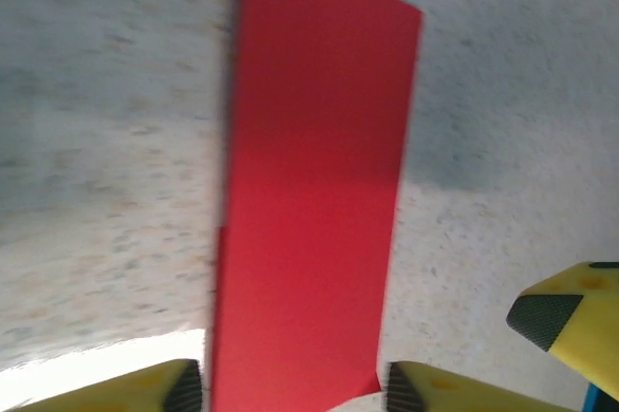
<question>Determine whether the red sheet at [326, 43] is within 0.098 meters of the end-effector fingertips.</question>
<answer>no</answer>
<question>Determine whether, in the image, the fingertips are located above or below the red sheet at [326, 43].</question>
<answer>below</answer>
